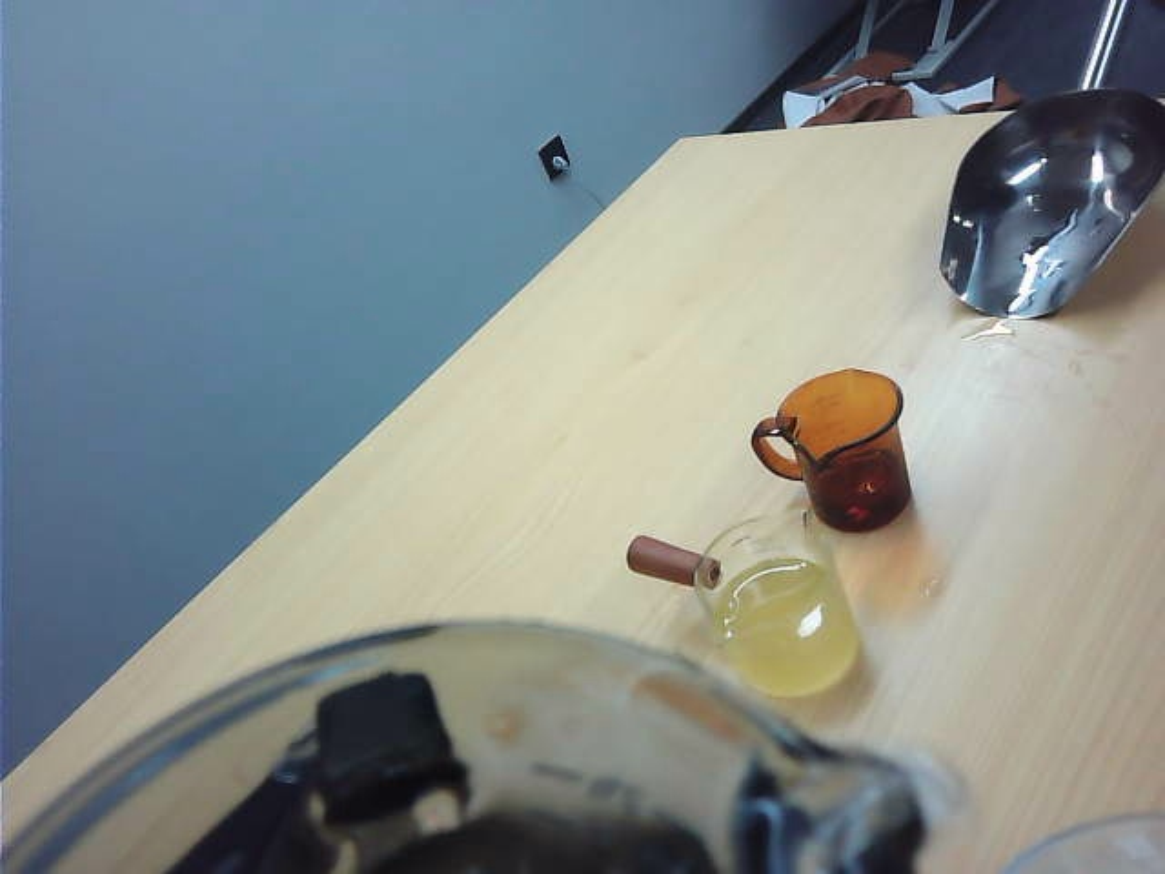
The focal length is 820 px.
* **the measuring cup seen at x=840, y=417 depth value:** 42.0cm.
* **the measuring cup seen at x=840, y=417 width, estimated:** 7.7cm.
